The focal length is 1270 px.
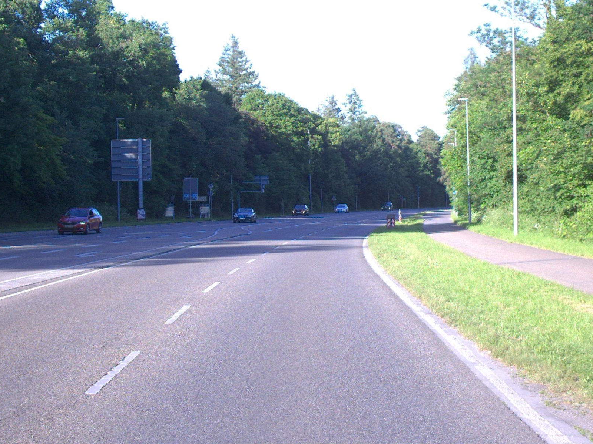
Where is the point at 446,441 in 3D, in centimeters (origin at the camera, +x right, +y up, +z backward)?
(98, -143, -828)

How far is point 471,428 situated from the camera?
874cm

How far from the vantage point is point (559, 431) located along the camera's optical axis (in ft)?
28.6

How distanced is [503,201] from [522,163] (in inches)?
561

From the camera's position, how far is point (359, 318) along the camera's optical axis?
17072mm

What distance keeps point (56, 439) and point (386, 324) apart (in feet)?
27.7

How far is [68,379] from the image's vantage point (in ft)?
36.3

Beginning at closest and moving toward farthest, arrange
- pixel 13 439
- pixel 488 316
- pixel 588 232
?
1. pixel 13 439
2. pixel 488 316
3. pixel 588 232

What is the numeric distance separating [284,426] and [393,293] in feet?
44.3

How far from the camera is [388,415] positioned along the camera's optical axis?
30.7ft

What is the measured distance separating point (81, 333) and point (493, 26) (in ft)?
187

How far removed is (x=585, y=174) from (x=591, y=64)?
34.9 ft

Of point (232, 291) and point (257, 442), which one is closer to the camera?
point (257, 442)

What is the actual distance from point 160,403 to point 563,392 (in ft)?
10.8

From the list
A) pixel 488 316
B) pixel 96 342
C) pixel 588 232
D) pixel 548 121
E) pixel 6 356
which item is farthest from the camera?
pixel 548 121

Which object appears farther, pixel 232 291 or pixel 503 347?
pixel 232 291

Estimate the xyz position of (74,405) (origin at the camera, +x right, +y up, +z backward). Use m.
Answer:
(-1.67, -1.37, -9.57)

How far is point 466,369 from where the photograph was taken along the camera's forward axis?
11975 mm

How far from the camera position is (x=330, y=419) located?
29.6 feet

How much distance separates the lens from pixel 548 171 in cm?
5406

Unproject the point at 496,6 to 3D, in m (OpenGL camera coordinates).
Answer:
(11.09, 11.90, -70.41)

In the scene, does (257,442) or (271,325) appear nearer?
(257,442)

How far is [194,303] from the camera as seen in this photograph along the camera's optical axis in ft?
64.1
